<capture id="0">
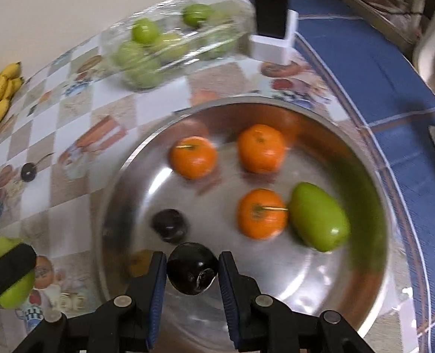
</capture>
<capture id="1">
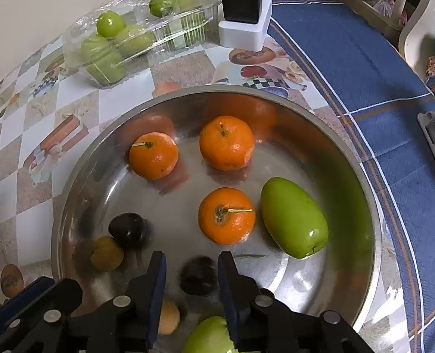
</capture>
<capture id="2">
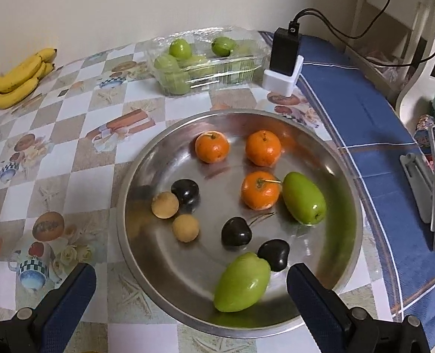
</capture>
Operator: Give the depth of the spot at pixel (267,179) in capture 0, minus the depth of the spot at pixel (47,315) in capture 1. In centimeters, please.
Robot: 14.2 centimeters
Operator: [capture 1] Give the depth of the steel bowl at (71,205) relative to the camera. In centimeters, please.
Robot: Around 15.1 centimeters
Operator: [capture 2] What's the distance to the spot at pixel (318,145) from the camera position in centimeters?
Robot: Around 24.0 centimeters
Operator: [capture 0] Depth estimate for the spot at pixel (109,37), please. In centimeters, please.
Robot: Around 25.8 centimeters
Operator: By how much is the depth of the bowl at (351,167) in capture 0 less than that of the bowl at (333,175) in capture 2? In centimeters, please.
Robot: 6.3 centimeters
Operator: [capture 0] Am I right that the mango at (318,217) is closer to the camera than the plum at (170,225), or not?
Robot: Yep
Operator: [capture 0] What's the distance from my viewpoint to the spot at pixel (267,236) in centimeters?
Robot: Around 15.4 centimeters
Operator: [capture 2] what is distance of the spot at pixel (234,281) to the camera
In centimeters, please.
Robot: Around 16.0 centimeters
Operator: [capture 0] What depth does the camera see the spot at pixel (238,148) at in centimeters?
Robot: Around 18.4 centimeters
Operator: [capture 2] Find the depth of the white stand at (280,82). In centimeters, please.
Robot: Around 32.1 centimeters
